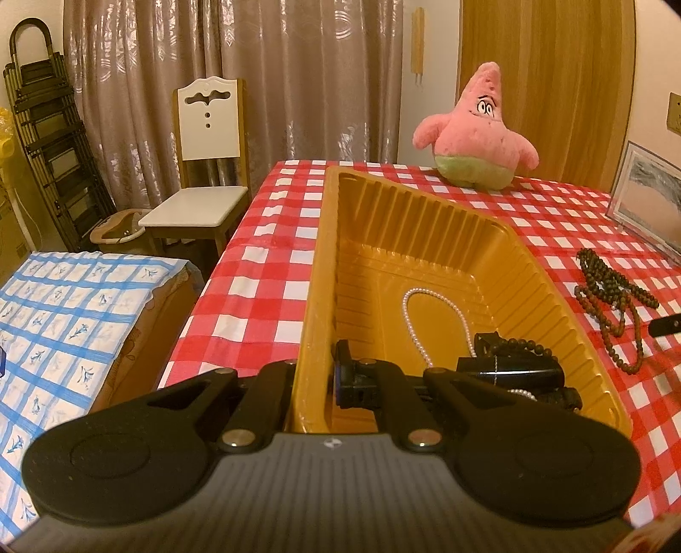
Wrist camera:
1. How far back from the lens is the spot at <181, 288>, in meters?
roughly 0.804 m
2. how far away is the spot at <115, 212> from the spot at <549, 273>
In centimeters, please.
roughly 215.3 cm
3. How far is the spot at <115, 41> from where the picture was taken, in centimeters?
roughly 102.6 cm
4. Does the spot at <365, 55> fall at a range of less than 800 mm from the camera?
no
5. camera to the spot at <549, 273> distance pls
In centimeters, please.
roughly 32.4 cm
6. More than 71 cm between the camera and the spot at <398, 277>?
no
